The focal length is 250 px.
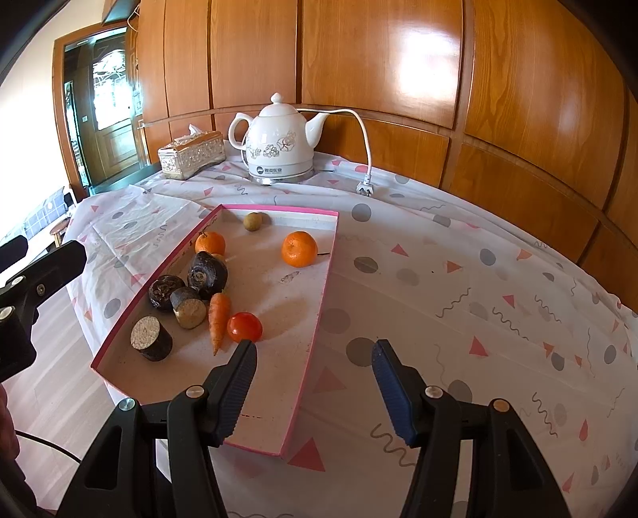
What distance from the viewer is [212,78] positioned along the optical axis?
1.872ft

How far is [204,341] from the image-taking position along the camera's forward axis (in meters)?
0.21

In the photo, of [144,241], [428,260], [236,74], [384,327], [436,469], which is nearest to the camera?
[436,469]

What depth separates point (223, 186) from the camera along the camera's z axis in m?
0.47

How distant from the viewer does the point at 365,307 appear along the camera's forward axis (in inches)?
9.85

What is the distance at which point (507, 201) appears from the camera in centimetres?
36.7

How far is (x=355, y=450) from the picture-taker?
0.483 ft

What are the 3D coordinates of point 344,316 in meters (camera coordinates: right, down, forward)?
(0.031, 0.038, 0.240)

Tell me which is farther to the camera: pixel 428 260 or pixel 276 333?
pixel 428 260

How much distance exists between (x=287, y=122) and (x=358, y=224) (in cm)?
26.7

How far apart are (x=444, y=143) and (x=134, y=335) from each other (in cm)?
57.9

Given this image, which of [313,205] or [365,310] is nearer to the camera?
[365,310]

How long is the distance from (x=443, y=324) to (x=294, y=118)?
0.46 meters

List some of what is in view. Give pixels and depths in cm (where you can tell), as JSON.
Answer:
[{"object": "white electric kettle", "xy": [279, 146], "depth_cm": 43.4}, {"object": "silver tissue box", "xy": [191, 155], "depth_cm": 54.2}, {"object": "patterned tablecloth", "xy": [459, 279], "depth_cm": 29.3}, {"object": "red tomato", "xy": [244, 327], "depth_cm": 20.0}, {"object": "small brown fruit", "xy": [252, 221], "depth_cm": 33.7}, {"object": "pink-rimmed tray", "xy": [315, 310]}]

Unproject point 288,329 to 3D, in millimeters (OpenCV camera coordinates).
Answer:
(-23, 47, 224)

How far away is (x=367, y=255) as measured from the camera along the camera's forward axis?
0.31 meters

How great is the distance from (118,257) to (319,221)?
1.096 feet

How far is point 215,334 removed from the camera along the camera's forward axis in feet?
0.67
